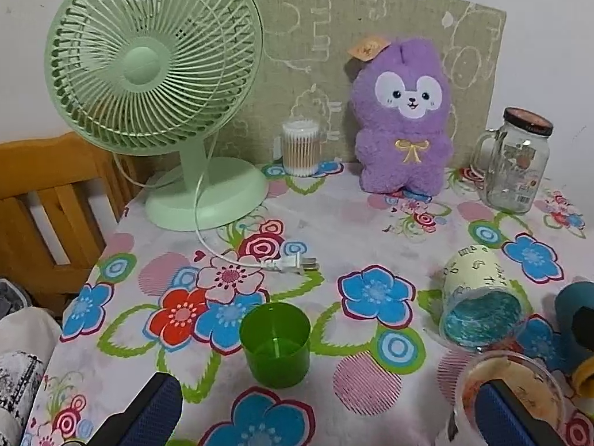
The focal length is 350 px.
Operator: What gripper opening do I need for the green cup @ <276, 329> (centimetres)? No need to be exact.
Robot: 5 centimetres.
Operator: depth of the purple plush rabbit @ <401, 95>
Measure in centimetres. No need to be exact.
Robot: 40 centimetres.
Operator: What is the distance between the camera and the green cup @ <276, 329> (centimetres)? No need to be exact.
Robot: 28 centimetres.
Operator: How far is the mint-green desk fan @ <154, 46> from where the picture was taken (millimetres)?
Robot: 226 millimetres.
